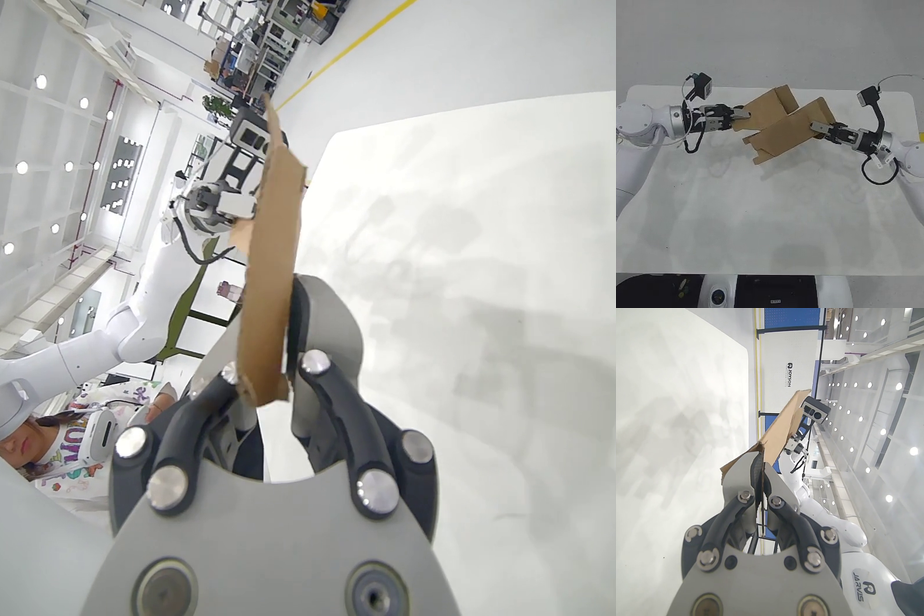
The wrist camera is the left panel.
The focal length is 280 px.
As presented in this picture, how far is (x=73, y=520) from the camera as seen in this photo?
363 millimetres

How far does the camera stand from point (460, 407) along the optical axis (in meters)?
0.24

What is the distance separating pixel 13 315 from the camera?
440.7 cm

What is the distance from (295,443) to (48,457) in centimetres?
76.8

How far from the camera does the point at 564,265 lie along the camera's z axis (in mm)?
201

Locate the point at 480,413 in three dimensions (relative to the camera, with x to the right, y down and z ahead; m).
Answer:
(0.135, 0.083, 0.227)

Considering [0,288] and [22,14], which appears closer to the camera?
[22,14]

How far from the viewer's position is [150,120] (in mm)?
5064

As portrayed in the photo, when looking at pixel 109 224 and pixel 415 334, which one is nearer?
pixel 415 334

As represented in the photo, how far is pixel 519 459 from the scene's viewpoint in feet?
0.64

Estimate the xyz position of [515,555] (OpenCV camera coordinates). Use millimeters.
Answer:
(137, 163, 179)

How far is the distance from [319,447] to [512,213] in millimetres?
267

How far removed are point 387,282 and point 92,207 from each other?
7044 mm

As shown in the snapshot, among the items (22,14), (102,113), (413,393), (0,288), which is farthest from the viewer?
(102,113)

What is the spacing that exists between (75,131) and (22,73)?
1454 mm

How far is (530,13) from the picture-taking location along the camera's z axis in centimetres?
86.1

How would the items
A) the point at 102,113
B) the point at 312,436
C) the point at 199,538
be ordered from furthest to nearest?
1. the point at 102,113
2. the point at 312,436
3. the point at 199,538

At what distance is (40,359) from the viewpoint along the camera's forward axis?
0.44 meters

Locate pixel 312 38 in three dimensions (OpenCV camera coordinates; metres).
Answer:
(0.052, -2.960, 2.750)

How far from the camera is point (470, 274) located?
0.27 metres

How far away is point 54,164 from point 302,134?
15.802ft

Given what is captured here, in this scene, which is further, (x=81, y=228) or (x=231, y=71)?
(x=81, y=228)

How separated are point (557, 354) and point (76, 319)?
679.3cm
